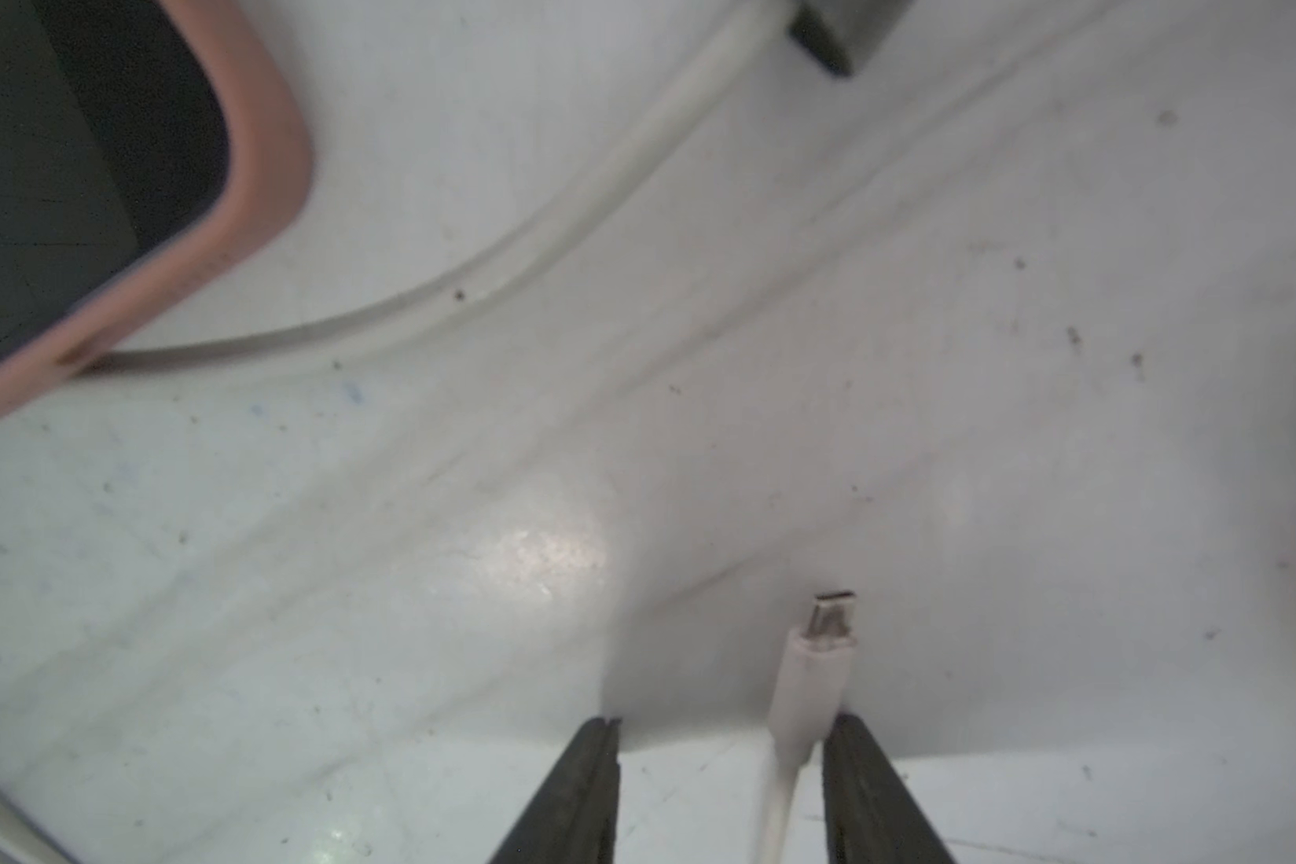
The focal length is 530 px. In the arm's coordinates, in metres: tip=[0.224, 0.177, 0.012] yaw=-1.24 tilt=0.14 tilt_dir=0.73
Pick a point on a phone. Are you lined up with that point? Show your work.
Phone: at (147, 134)
Spot straight below the gripper: (725, 741)
Error right in the picture ≈ -0.061 m
Error up in the picture ≈ 0.089 m
Picture right, in the arm's axes = (cos(yaw), sin(yaw)) = (cos(-1.24), sin(-1.24)) = (0.325, -0.946)
Picture up, in the arm's axes = (-sin(yaw), cos(yaw)) = (0.946, 0.325)
Move = error right × picture right + error up × picture up = -0.061 × (0.325, -0.946) + 0.089 × (0.946, 0.325) = (0.064, 0.087) m
Goal = tip + move = (0.224, 0.177) + (0.064, 0.087) = (0.288, 0.264) m
Distance to move = √(0.064² + 0.087²) = 0.108 m
Lined up (within 0.02 m)? 0.108 ≥ 0.02, so no
